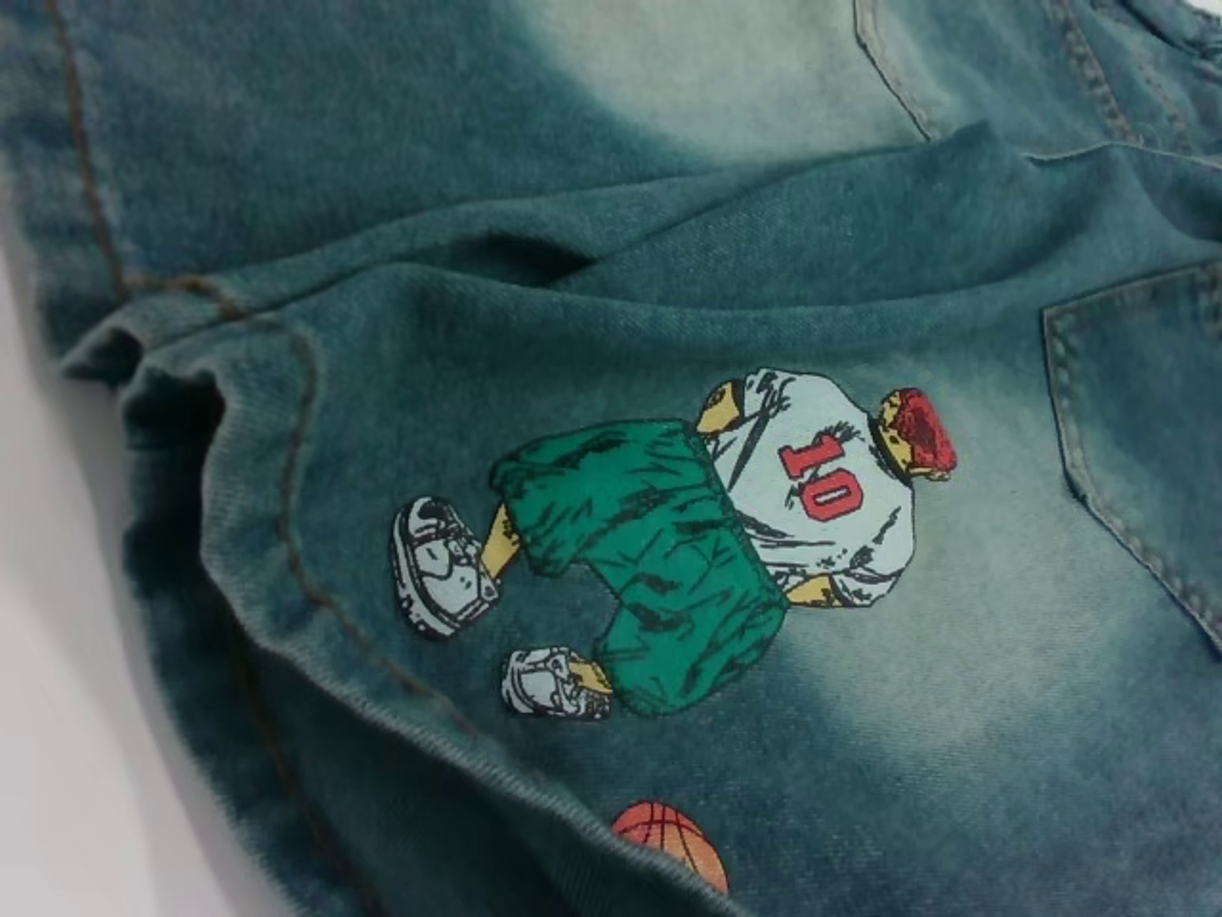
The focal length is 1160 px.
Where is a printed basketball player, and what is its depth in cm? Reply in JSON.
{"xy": [726, 526], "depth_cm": 25.1}
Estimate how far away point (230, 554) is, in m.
0.178
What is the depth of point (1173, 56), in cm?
47.8
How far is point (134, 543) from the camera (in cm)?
18.0
